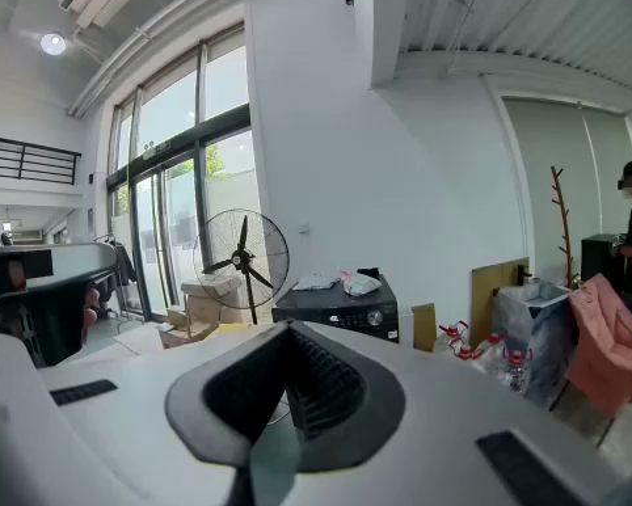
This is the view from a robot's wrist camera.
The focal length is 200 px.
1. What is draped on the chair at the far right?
A pinkish-red cloth
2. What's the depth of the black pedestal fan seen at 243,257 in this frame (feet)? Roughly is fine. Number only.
5
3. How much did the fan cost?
The photo can't tell me what the fan cost.
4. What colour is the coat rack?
The coat rack is reddish brown.
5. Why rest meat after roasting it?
Resting lets the juices settle back into the meat, so it stays moist when cut.
